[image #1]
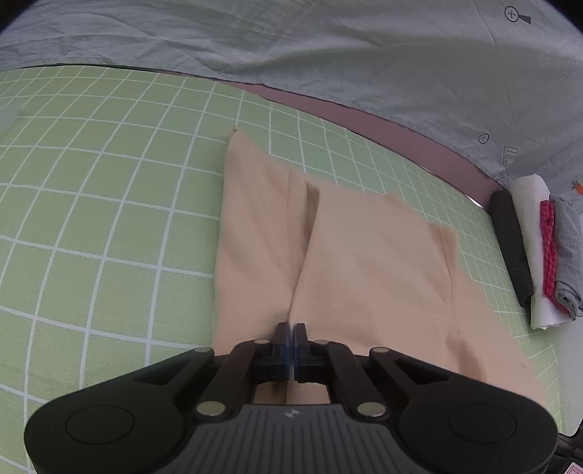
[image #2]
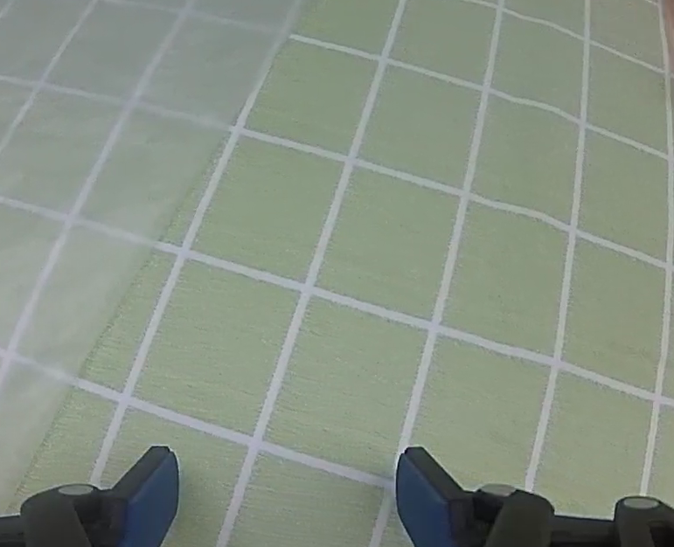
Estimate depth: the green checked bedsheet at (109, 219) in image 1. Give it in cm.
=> The distance between the lens and the green checked bedsheet at (109, 219) in image 1 is 15.1 centimetres.
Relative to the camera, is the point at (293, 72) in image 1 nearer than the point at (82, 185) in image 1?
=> No
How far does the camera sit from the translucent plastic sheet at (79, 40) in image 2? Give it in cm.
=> Relative to the camera, the translucent plastic sheet at (79, 40) in image 2 sits at a depth of 22.1 centimetres.
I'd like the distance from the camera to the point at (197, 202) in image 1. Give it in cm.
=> From the lens, the point at (197, 202) in image 1 is about 18.9 centimetres away.
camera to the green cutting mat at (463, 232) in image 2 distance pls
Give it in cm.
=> The green cutting mat at (463, 232) in image 2 has a depth from the camera of 20.1 centimetres.
